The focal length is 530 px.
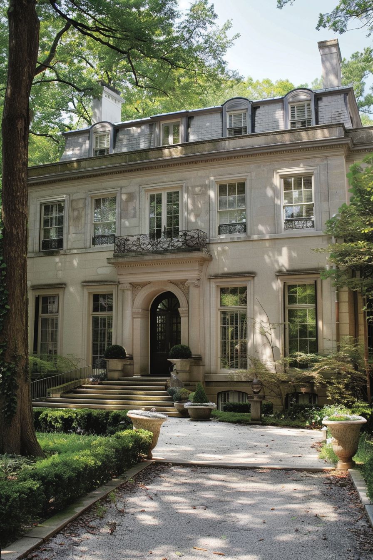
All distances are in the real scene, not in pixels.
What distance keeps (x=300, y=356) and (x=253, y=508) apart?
9.64m

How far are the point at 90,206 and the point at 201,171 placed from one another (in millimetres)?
5015

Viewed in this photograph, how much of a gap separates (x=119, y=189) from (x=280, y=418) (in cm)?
1111

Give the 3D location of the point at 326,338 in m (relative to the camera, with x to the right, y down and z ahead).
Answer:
(4.58, 1.93, 17.25)

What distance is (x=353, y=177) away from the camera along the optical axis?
47.5 feet

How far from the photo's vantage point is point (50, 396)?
723 inches

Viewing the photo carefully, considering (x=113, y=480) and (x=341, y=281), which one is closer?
(x=113, y=480)

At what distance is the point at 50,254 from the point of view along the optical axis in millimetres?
22062

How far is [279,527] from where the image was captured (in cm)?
582

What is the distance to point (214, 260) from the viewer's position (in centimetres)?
1916

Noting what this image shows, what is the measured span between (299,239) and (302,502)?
12335 mm

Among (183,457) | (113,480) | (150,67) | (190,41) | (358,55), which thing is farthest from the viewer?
(358,55)

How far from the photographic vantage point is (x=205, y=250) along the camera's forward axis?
62.0 feet

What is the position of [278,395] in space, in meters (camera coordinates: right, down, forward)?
(2.96, 3.72, 17.03)

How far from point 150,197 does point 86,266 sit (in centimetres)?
378

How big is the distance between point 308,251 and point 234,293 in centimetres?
303

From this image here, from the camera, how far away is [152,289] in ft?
64.6

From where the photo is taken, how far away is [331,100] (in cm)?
1905

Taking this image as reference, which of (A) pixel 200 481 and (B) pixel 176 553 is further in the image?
(A) pixel 200 481

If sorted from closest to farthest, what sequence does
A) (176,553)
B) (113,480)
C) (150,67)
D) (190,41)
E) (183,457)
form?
(176,553) → (113,480) → (183,457) → (190,41) → (150,67)

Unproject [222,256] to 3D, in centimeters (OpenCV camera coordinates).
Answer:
(130, -85, 1908)

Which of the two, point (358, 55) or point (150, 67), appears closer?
point (150, 67)

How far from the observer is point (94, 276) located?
21000mm
